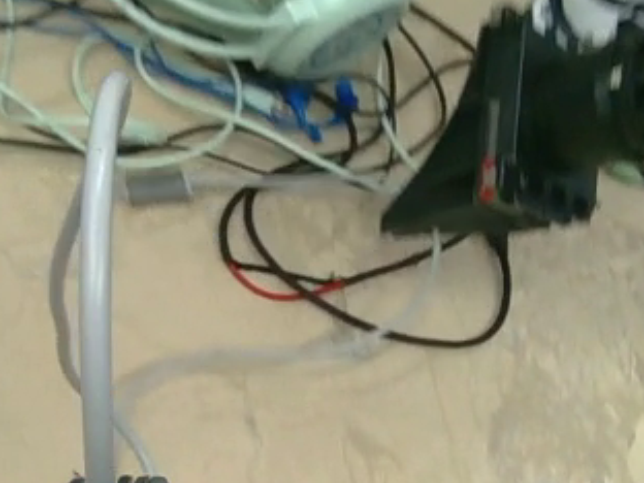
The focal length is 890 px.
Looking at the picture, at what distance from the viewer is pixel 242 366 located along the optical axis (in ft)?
1.552

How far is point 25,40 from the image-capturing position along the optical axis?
1.738ft

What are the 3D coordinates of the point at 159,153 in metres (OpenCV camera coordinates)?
(-0.097, -0.051, 0.528)

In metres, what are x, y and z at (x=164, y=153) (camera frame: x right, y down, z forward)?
(-0.095, -0.052, 0.529)

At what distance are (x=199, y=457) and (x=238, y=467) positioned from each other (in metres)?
0.021

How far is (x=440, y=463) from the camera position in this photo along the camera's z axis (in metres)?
0.494

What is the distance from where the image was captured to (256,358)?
18.91 inches

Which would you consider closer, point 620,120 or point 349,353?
point 620,120

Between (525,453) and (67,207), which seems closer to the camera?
(67,207)

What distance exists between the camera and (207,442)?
1.442 ft

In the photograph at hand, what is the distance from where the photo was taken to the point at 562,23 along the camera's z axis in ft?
1.532

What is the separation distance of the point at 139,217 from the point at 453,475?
22.5 centimetres

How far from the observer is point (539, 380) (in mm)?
558

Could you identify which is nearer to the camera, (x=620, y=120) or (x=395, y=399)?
(x=620, y=120)

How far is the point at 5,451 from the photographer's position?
392mm

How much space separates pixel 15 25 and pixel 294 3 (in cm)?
16.7

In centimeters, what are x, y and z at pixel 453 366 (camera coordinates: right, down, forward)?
(7.5, 7.4, 53.5)

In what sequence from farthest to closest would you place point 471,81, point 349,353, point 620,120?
1. point 349,353
2. point 471,81
3. point 620,120

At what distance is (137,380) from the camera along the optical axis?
442mm

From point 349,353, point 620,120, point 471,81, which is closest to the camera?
point 620,120

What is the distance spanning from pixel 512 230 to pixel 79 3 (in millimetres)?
300

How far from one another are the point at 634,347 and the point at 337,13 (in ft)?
0.941

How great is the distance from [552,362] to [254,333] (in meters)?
0.196
